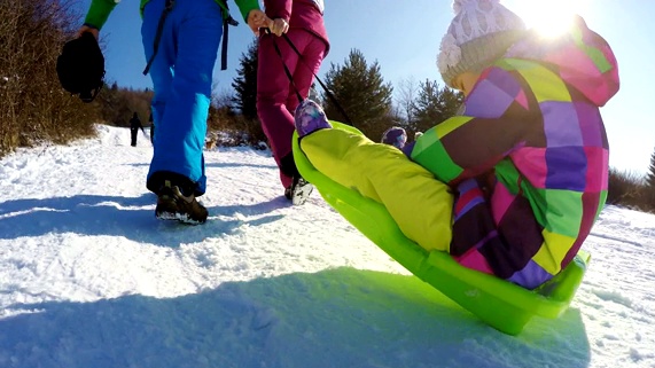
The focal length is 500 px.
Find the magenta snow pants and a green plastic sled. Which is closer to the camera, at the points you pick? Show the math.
Magenta snow pants: pixel (283, 89), depth ≈ 230.9 cm
Green plastic sled: pixel (444, 268), depth ≈ 117.3 cm
Depths: 117.3 < 230.9
Answer: green plastic sled
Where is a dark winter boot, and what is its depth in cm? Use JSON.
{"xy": [179, 205], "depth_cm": 163.2}
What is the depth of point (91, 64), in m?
1.930
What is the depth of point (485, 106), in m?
1.216
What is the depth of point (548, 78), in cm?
117.8
